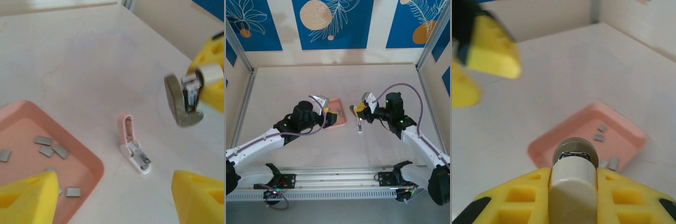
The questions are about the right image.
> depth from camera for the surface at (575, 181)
Its depth is about 7cm.
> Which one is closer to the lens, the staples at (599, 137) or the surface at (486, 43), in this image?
The surface at (486, 43) is the nearer one.
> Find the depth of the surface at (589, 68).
54cm.
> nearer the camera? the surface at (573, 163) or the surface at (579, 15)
The surface at (573, 163) is closer to the camera.
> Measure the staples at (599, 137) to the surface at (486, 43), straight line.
Roughly 26cm.
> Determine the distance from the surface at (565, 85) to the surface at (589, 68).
approx 11cm
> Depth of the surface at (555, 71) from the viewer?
54cm or so.
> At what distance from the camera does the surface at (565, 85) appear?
Looks like 49cm.
